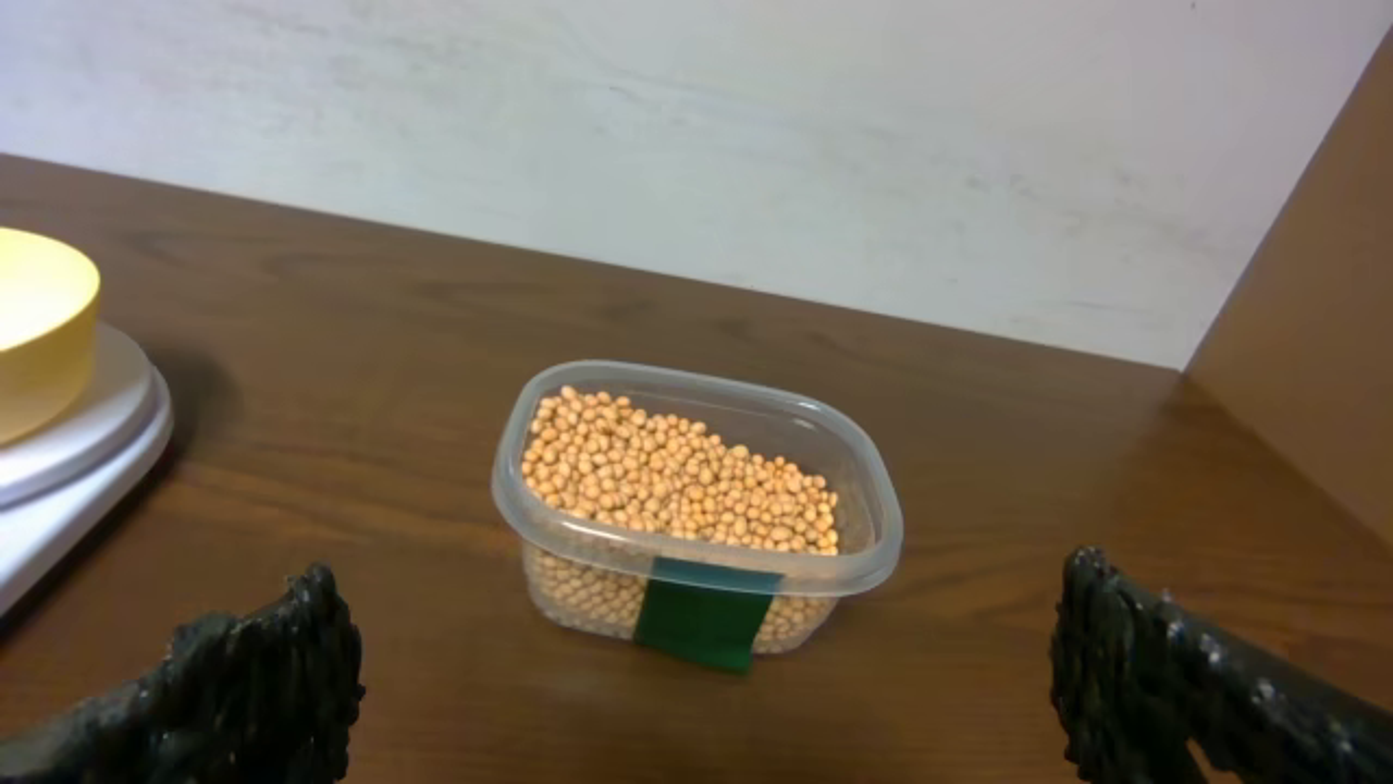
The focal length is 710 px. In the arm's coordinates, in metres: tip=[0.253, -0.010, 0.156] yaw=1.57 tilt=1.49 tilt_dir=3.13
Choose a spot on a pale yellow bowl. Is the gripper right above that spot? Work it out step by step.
Pale yellow bowl: at (51, 282)
Going straight down, the gripper lands: below the picture
Offset right in the picture ~ -0.250 m
Offset up in the picture ~ 0.200 m
Picture right, in the arm's axes = (cos(yaw), sin(yaw)) = (cos(1.57), sin(1.57)) = (0.001, 1.000)
Picture up, in the arm's axes = (-sin(yaw), cos(yaw)) = (-1.000, 0.001)
Move = offset right * picture right + offset up * picture up = -0.250 * (0.001, 1.000) + 0.200 * (-1.000, 0.001) = (-0.200, -0.250) m
New position = tip + move = (0.253, -0.010) + (-0.200, -0.250) = (0.053, -0.260) m
Distance to move = sqrt((-0.200)**2 + (-0.250)**2) = 0.320 m
Lined up (within 0.02 m)? 0.320 >= 0.02, so no
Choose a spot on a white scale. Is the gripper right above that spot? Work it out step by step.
White scale: at (79, 460)
Going straight down, the gripper lands: below the picture
Offset right in the picture ~ -0.214 m
Offset up in the picture ~ 0.151 m
Picture right, in the arm's axes = (cos(yaw), sin(yaw)) = (cos(1.57), sin(1.57)) = (0.001, 1.000)
Picture up, in the arm's axes = (-sin(yaw), cos(yaw)) = (-1.000, 0.001)
Move = offset right * picture right + offset up * picture up = -0.214 * (0.001, 1.000) + 0.151 * (-1.000, 0.001) = (-0.151, -0.214) m
New position = tip + move = (0.253, -0.010) + (-0.151, -0.214) = (0.102, -0.224) m
Distance to move = sqrt((-0.151)**2 + (-0.214)**2) = 0.262 m
Lined up (within 0.02 m)? 0.262 >= 0.02, so no
